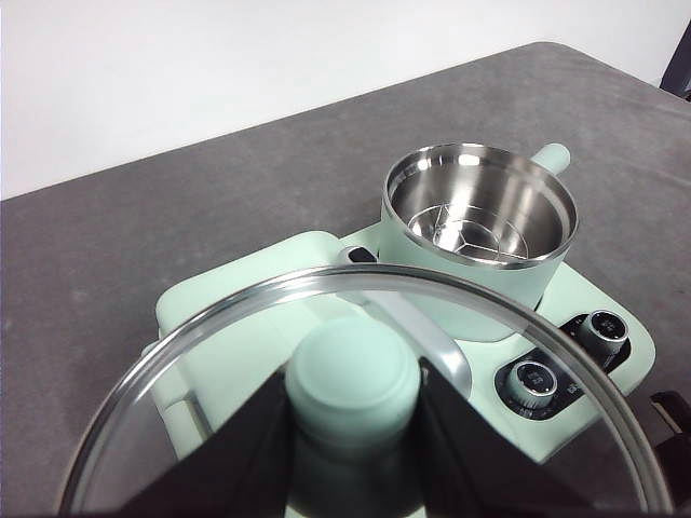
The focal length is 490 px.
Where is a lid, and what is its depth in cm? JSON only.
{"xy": [315, 394], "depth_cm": 10.1}
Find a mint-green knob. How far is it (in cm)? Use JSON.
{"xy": [353, 372], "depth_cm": 10.5}
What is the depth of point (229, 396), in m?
0.33
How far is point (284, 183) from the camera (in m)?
0.63
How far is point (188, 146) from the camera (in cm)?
68.4
